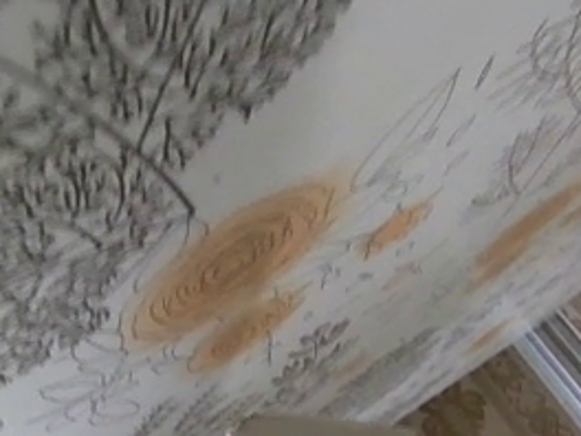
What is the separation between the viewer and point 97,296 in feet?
0.38

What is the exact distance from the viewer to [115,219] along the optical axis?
0.325 feet

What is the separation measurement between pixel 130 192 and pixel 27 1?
0.119 ft

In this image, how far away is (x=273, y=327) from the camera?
19.0 cm

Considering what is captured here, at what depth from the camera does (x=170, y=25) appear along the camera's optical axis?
0.249 feet

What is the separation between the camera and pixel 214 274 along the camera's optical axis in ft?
0.45

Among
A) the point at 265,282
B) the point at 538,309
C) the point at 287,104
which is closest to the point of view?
the point at 287,104

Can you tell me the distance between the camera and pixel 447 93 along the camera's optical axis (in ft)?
0.45

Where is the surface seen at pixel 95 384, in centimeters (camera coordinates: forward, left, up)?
(14.5, 3.4, -2.9)

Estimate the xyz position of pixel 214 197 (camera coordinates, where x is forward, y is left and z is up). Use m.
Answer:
(0.112, 0.010, 0.003)

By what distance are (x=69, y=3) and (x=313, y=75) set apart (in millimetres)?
41

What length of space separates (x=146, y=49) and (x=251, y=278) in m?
0.08

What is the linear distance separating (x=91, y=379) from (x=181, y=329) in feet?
0.06

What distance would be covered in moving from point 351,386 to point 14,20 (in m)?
0.31

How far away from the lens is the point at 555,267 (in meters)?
0.45

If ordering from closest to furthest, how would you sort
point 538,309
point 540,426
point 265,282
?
point 265,282 < point 538,309 < point 540,426

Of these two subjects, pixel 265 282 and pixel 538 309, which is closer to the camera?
pixel 265 282

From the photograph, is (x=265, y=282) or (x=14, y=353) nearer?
(x=14, y=353)

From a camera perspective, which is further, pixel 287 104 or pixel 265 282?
pixel 265 282

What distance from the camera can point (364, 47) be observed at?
105mm

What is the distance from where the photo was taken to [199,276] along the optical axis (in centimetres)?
13.3

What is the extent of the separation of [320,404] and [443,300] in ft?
0.24

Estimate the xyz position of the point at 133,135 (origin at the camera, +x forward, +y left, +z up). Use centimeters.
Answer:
(8.7, 1.6, 0.8)
